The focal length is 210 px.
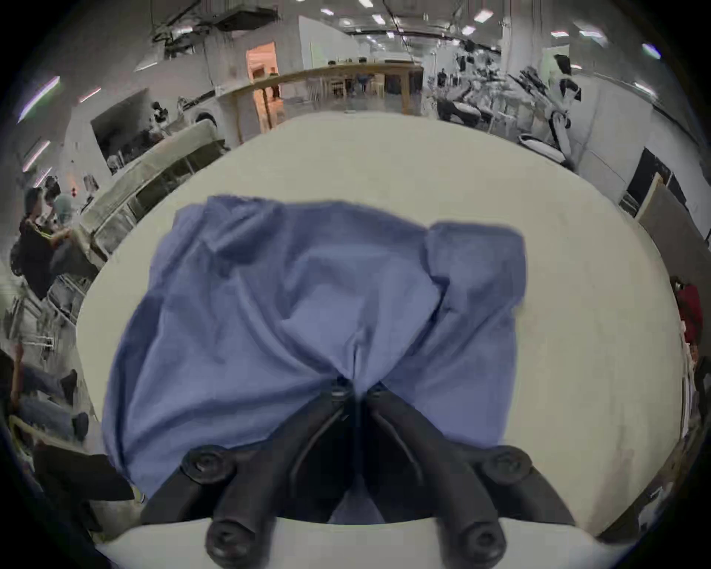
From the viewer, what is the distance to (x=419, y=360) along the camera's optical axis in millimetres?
128

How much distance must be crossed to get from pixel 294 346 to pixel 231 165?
511mm

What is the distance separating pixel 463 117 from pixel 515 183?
3359 millimetres

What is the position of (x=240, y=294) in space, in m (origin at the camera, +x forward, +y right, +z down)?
(0.148, -0.090, 0.007)

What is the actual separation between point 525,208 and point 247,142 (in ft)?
2.57

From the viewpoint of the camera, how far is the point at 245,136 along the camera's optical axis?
1.59 metres

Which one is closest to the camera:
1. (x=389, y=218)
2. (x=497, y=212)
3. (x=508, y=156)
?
(x=389, y=218)

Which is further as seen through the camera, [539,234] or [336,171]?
[336,171]

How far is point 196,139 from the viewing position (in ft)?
2.86

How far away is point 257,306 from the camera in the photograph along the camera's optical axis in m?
0.14

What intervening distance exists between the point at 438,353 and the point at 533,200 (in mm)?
325

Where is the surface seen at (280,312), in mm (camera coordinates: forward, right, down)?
(142, -54, 19)

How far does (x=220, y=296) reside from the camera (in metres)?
0.15

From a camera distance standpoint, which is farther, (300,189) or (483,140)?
(483,140)

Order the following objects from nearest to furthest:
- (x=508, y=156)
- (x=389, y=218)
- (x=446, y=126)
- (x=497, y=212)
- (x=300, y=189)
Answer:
(x=389, y=218)
(x=497, y=212)
(x=300, y=189)
(x=508, y=156)
(x=446, y=126)

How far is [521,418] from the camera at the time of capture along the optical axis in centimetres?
9.6

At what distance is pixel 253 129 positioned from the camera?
160.7 centimetres

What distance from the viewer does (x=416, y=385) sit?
0.402 ft

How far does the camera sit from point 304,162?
34.0 centimetres

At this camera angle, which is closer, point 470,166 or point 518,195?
point 518,195

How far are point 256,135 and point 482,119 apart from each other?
3126 millimetres

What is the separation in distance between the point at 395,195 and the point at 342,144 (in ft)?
0.85

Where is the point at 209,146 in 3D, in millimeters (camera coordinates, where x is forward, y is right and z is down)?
(1057, -1055, -1002)
